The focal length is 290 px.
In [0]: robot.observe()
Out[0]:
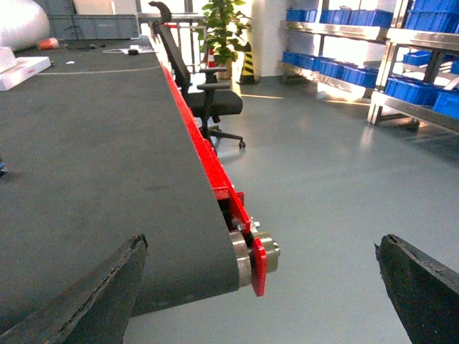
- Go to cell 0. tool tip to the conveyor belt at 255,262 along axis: 22.7cm.
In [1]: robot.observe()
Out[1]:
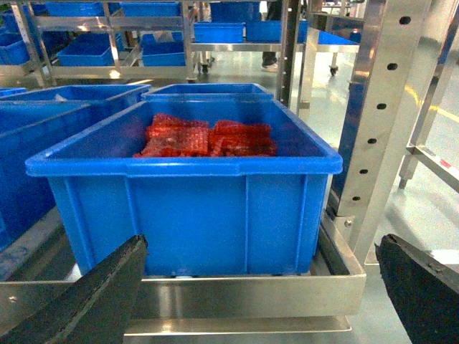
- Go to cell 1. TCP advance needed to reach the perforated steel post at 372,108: 30.2cm.
